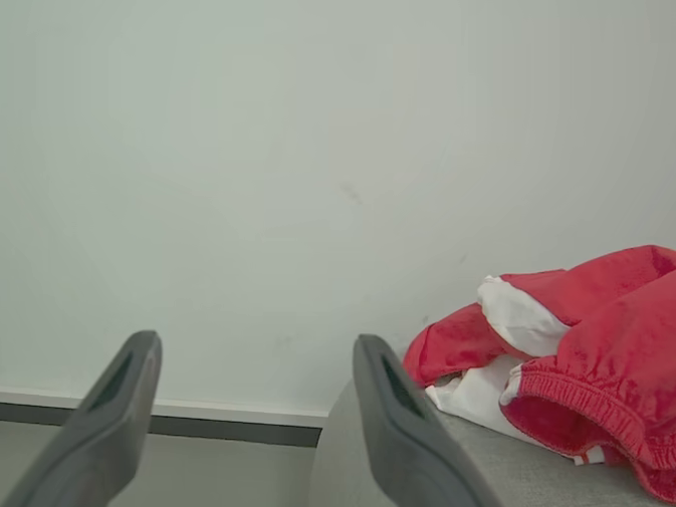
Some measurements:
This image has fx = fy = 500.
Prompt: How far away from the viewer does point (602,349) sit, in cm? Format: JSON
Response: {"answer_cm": 30.1}

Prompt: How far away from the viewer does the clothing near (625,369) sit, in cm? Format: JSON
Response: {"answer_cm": 28.6}

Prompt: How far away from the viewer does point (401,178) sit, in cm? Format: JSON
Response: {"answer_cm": 68.0}

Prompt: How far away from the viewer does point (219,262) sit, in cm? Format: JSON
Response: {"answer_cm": 69.1}

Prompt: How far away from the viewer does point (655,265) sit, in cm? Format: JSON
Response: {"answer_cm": 37.8}

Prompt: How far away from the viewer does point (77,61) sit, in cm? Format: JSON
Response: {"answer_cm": 59.3}

